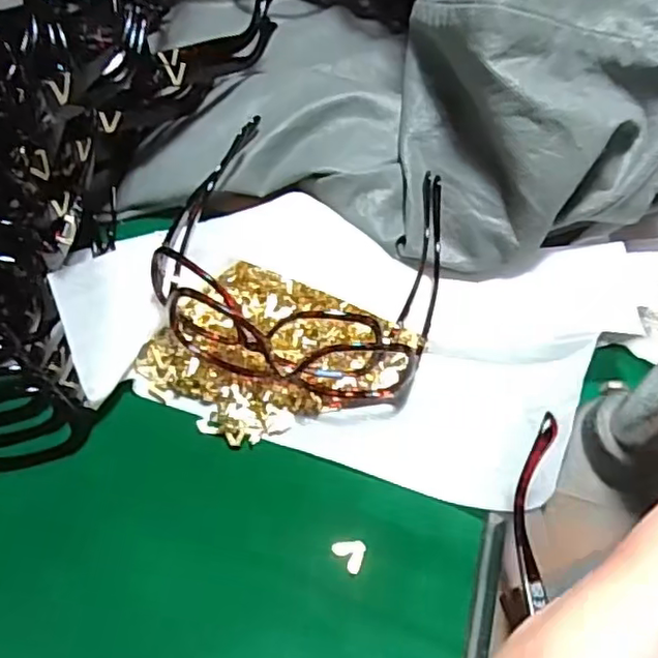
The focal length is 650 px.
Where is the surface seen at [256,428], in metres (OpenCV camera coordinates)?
(-0.040, 0.054, 0.354)

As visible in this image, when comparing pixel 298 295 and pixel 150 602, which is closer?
pixel 150 602

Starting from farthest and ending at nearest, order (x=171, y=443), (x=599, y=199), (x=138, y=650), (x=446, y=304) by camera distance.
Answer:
(x=446, y=304) → (x=599, y=199) → (x=171, y=443) → (x=138, y=650)

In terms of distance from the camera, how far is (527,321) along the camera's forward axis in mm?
399

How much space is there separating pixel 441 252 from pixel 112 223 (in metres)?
0.214

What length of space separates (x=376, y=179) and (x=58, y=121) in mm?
186

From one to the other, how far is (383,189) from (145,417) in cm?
19.9

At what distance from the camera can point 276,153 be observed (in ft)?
1.404

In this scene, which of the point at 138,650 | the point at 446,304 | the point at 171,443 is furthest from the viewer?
the point at 446,304

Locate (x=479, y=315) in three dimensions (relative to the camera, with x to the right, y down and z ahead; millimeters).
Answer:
(95, -9, 411)

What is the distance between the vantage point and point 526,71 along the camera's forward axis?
0.359m

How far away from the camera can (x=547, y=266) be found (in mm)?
421

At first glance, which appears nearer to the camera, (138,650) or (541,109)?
(138,650)

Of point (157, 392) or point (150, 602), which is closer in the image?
point (150, 602)

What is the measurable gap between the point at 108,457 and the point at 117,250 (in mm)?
128

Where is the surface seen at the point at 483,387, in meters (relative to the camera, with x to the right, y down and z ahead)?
(0.089, 0.033, 0.372)

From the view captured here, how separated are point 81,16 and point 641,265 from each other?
38.7 cm

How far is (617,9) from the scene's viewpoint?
0.368 metres

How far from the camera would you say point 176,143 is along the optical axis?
0.435 metres

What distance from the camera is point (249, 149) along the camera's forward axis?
419 millimetres

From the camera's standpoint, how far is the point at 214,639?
298 millimetres

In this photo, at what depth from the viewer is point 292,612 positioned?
1.009 ft

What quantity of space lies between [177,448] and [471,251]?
210mm
